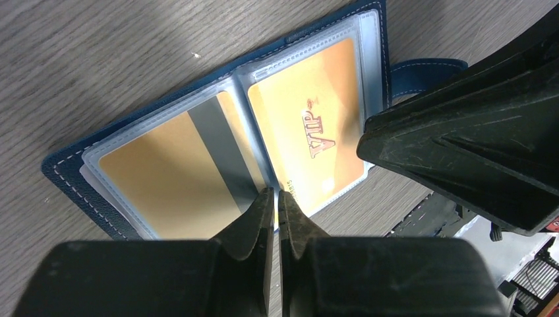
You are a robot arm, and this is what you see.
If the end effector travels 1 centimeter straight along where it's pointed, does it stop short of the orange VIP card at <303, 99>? Yes.
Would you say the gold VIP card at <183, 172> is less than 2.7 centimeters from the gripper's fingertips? No.
